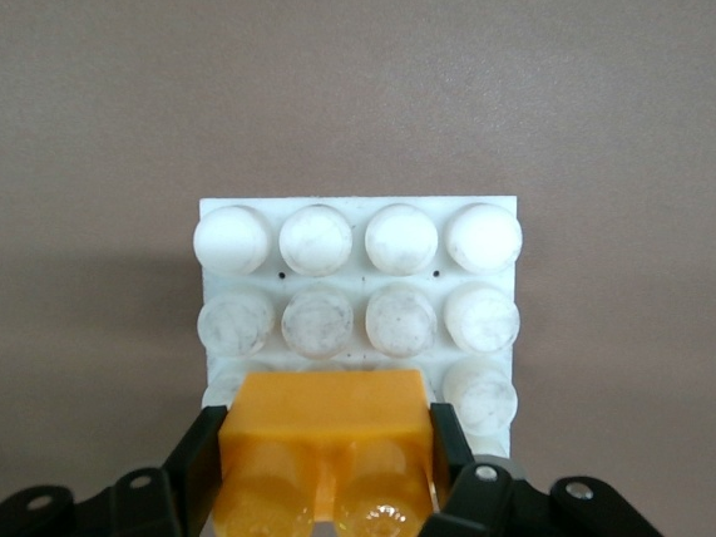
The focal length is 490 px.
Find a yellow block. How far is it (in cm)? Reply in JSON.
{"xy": [321, 446], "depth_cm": 13.7}
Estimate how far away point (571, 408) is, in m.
0.21
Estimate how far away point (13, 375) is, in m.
0.21
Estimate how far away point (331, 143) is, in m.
0.20
